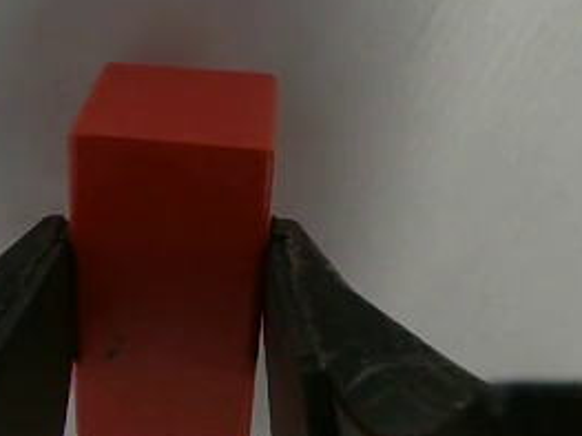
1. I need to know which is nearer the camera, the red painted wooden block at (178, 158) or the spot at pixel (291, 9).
The red painted wooden block at (178, 158)
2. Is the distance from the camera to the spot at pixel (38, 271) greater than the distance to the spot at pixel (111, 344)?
Nope
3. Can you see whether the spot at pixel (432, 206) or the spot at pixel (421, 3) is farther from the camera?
The spot at pixel (432, 206)
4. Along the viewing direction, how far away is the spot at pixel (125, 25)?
Approximately 145 millimeters
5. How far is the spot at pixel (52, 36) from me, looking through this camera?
Approximately 144 millimeters
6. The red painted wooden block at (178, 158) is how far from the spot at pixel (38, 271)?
Approximately 24 millimeters
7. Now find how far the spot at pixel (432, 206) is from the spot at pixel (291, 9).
Approximately 53 millimeters
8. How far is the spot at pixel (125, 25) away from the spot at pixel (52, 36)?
Approximately 13 millimeters
